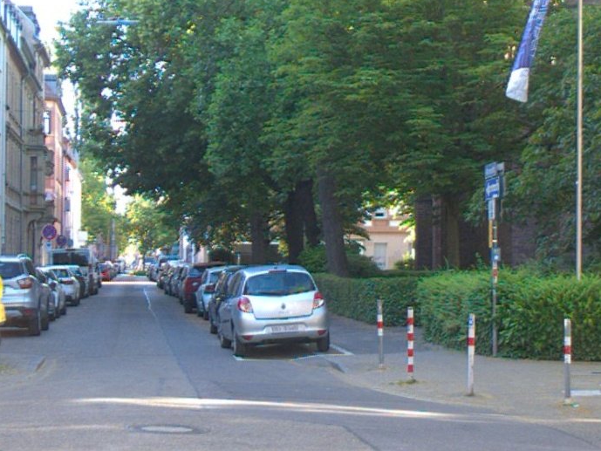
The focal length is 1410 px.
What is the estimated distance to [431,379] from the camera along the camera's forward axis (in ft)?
63.0

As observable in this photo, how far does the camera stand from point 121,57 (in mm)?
60971

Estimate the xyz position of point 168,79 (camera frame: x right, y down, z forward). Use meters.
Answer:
(-4.99, -5.29, 53.61)

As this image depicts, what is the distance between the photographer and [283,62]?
3844cm

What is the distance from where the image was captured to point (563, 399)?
16.9m

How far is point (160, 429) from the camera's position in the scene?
1199 cm

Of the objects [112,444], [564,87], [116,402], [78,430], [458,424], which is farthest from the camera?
[564,87]

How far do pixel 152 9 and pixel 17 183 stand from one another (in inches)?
1192

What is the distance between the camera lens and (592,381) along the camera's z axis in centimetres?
1841

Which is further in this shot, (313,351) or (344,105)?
(344,105)

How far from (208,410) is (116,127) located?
51.8 meters

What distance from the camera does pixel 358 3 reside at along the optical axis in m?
33.2

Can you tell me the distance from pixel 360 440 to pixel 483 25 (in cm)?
2202

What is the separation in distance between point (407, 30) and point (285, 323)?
921cm

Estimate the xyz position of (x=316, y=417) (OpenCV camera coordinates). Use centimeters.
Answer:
(16, 177, 1362)

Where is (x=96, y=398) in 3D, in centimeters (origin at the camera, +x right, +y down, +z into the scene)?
(-221, 178, 1525)

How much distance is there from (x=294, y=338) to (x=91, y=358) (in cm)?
380

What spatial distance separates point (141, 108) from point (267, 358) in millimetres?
30484

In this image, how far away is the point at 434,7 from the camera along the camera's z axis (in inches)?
1295

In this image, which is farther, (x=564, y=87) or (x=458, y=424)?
(x=564, y=87)

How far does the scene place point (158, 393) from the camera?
16.0 m

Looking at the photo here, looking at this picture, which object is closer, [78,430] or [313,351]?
[78,430]

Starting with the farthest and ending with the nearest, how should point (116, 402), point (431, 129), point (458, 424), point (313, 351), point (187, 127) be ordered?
point (187, 127)
point (431, 129)
point (313, 351)
point (116, 402)
point (458, 424)
